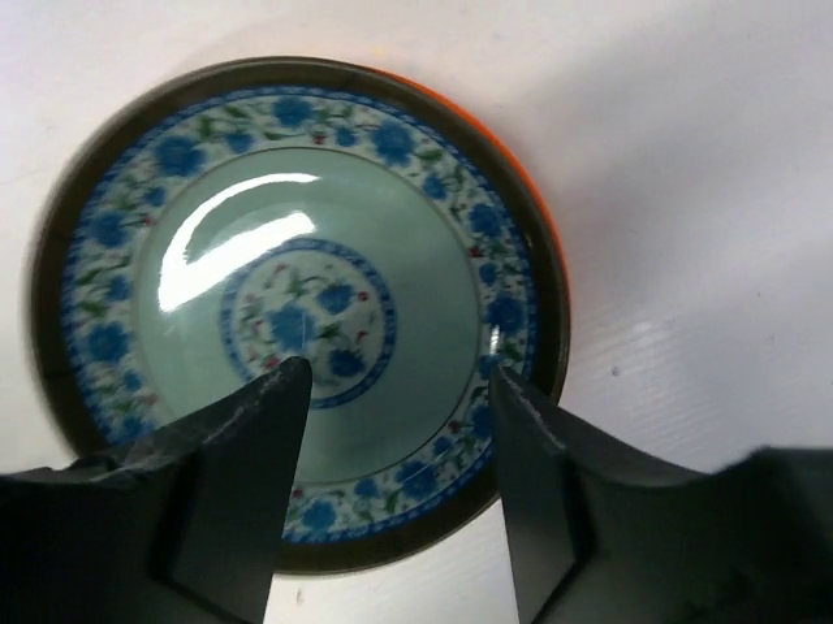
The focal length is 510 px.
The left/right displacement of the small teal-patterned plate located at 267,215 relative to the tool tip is 4 cm to the left.
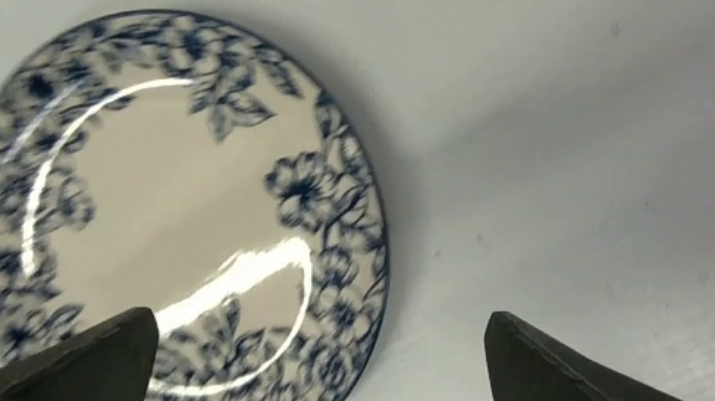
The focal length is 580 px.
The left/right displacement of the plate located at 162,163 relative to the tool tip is 8 cm to the left.
